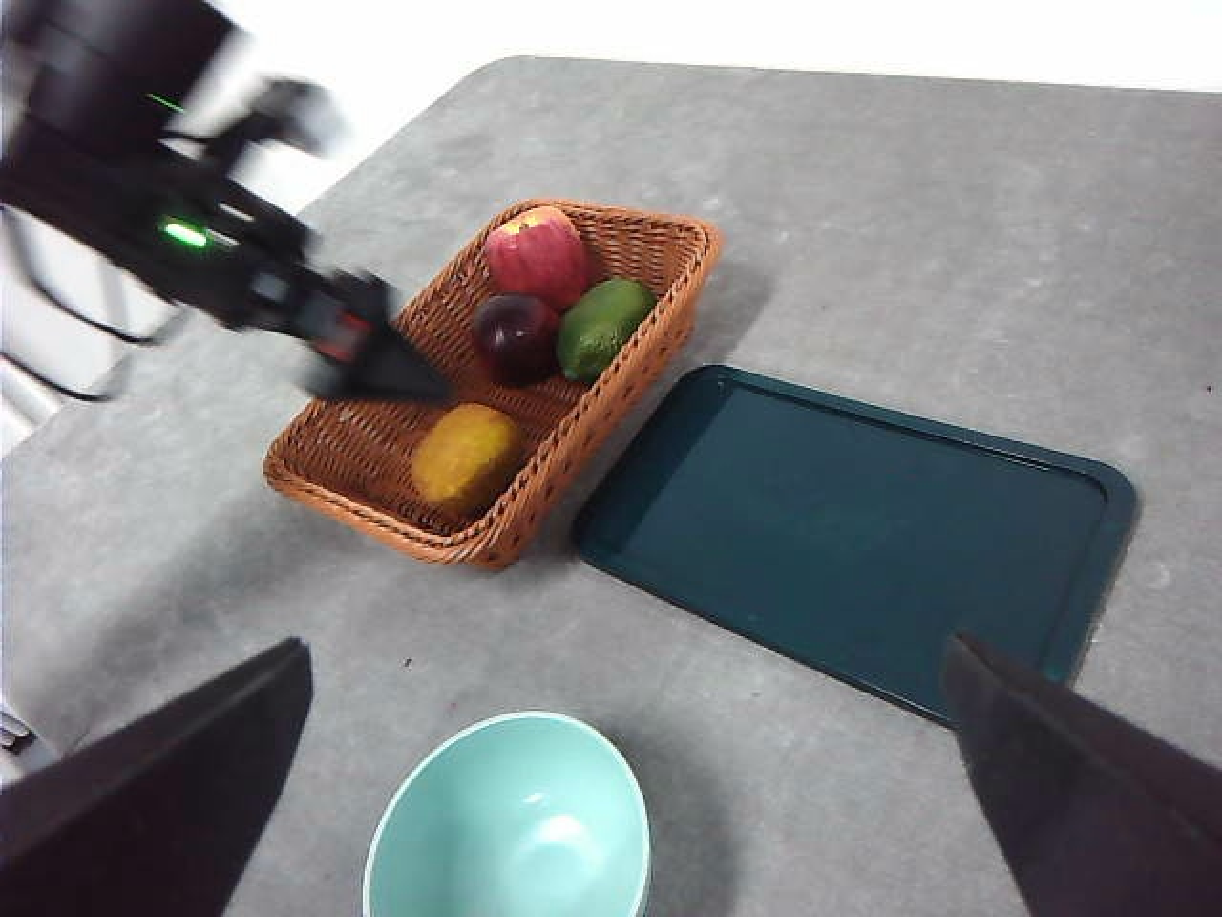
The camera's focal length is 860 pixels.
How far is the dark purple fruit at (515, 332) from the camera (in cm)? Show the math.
Real size ≈ 5.8 cm
Opposite edges: (515, 295), (515, 384)
Apparent size = 384 − 295 = 89 px
Depth = focal length × real size / apparent size = 860 × 5.8 / 89 = 56.0 cm
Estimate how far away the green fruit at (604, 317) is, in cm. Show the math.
Real size ≈ 7.2 cm
Opposite edges: (563, 370), (632, 281)
Apparent size = √((632 − 563)² + (370 − 281)²) = 113 px
Depth = focal length × real size / apparent size = 860 × 7.2 / 113 = 54.8 cm
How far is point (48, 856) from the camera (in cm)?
7.5
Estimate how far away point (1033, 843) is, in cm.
10.0
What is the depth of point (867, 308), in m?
0.565
